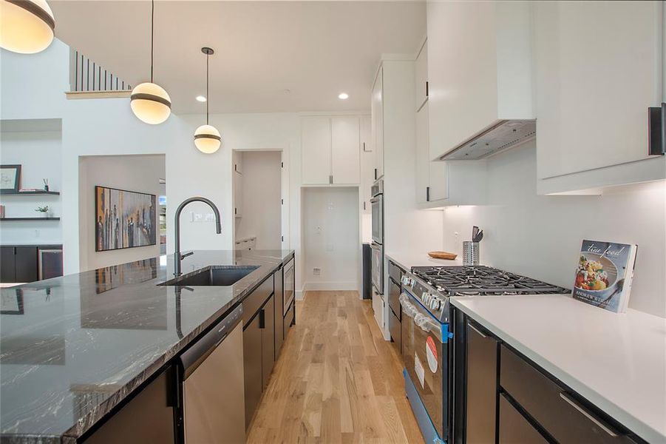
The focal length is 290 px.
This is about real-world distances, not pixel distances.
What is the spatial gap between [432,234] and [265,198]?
3.45m

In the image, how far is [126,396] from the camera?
58 cm

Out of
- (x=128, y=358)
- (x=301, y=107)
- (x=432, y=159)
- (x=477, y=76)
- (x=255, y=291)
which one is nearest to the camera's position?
(x=128, y=358)

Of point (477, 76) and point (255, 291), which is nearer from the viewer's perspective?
point (477, 76)

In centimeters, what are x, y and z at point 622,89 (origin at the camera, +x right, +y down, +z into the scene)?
(75, -34, 76)

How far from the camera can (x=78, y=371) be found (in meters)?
0.60

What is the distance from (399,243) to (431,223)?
387 mm

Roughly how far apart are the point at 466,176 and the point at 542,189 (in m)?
1.04

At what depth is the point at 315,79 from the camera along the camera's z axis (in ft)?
11.5

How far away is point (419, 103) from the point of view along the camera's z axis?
2.73m

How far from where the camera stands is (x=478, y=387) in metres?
1.11

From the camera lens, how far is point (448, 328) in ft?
4.23

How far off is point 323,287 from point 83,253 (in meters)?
3.86

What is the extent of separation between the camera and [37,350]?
2.26ft

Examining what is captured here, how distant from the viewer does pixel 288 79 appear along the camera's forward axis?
350 centimetres

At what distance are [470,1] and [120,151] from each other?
500 centimetres

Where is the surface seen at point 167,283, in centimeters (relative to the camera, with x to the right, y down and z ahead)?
(-85, 32, 149)

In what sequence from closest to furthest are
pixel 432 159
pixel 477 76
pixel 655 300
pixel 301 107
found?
1. pixel 655 300
2. pixel 477 76
3. pixel 432 159
4. pixel 301 107

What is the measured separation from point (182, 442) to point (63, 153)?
5.46 m

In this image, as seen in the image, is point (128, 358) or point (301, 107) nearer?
point (128, 358)

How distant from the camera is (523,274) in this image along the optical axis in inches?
66.6

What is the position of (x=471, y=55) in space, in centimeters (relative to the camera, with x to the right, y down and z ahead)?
(66, -80, 139)
